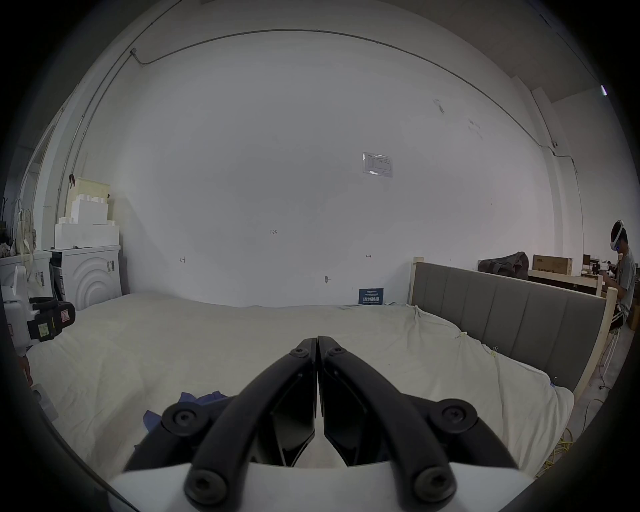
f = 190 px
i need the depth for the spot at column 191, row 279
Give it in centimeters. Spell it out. one hundred eight centimetres
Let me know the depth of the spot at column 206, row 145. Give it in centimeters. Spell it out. one hundred two centimetres
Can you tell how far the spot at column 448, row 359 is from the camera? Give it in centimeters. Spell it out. fifty centimetres
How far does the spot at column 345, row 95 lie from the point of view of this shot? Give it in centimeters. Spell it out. one hundred ten centimetres
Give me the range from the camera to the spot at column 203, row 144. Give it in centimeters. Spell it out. one hundred two centimetres
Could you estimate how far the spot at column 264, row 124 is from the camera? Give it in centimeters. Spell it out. one hundred six centimetres
